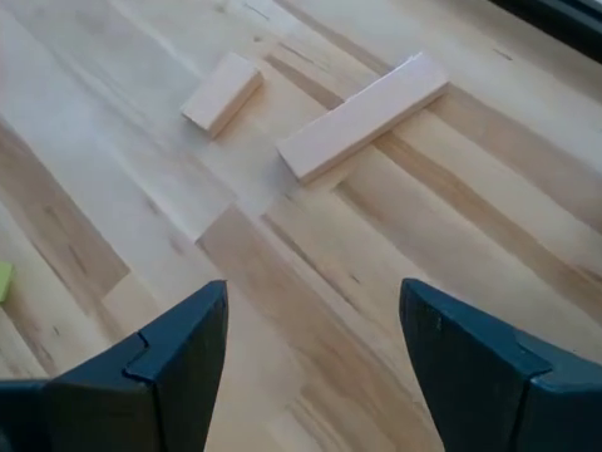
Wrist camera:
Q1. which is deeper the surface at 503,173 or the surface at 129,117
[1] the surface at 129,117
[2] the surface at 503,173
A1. [1] the surface at 129,117

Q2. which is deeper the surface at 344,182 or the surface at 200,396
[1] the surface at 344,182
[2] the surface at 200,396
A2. [1] the surface at 344,182

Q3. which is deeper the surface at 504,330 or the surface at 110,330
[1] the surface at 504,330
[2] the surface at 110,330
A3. [2] the surface at 110,330

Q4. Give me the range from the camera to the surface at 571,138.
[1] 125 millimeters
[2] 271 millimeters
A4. [2] 271 millimeters

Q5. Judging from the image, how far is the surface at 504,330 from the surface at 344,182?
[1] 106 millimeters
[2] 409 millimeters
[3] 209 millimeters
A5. [3] 209 millimeters

